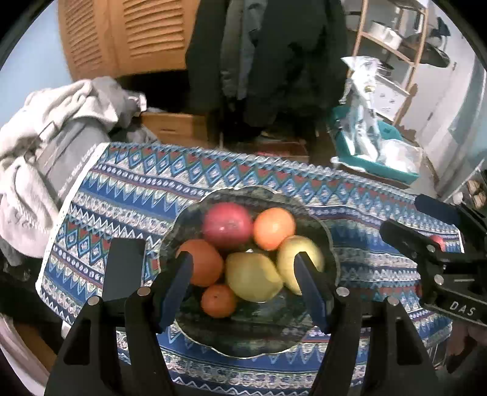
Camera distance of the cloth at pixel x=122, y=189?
31.1 cm or so.

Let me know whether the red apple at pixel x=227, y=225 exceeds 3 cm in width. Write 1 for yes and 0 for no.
1

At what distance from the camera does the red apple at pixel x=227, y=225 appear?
I'd estimate 24.1 cm.

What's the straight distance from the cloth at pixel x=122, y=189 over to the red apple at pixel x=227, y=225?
About 23.4 cm.

